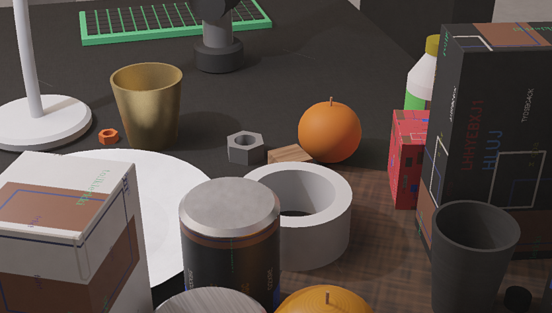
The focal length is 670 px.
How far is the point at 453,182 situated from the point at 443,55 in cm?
10.3

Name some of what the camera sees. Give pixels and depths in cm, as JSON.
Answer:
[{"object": "keyboard", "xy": [160, 22], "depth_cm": 107.9}, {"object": "nut", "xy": [245, 147], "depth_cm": 73.4}]

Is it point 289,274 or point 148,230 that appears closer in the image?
point 289,274

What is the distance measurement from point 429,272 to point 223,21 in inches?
19.17

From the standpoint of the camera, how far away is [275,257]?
49.5 cm

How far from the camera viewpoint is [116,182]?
346mm

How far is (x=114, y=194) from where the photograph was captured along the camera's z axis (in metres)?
0.341

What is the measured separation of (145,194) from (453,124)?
0.322m

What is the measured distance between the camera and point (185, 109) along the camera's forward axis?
856 mm

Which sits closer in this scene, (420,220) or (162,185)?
(420,220)

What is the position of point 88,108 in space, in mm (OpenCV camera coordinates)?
(-229, -58, 825)

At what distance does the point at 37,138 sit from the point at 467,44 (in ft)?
1.593

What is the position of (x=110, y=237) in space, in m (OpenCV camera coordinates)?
(-0.084, 0.041, 0.342)

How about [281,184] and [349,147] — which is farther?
[349,147]

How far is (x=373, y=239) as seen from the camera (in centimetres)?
62.9

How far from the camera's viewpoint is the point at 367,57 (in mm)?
1001

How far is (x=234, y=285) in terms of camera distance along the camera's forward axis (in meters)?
0.482

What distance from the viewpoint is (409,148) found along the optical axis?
2.073 ft
